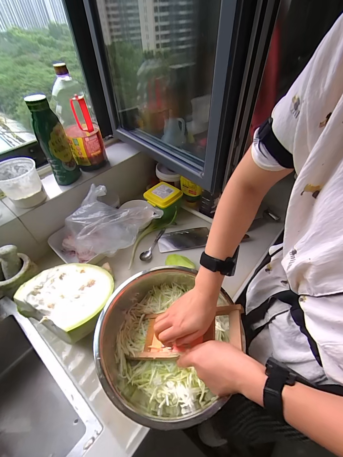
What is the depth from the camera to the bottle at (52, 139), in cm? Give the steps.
Edge pixels: (31, 95), (73, 183)
Real size across the line of sight: about 29.5 cm
Apparent size = sqrt((73 - 31)^2 + (183 - 95)^2) = 98 px
Focal length: about 210 px
Distance from the camera = focal length * real size / apparent size = 210 * 29.5 / 98 = 63.2 cm
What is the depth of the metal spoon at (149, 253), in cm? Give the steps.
Edge pixels: (165, 229), (139, 259)
Real size across the line of sight: about 13.7 cm
Apparent size = sqrt((165 - 139)^2 + (259 - 229)^2) = 40 px
Distance from the camera = focal length * real size / apparent size = 210 * 13.7 / 40 = 71.9 cm
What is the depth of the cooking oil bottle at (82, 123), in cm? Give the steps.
Edge pixels: (54, 63), (97, 169)
Real size across the line of sight: about 37.0 cm
Apparent size = sqrt((97 - 54)^2 + (169 - 63)^2) = 114 px
Distance from the camera = focal length * real size / apparent size = 210 * 37.0 / 114 = 68.2 cm
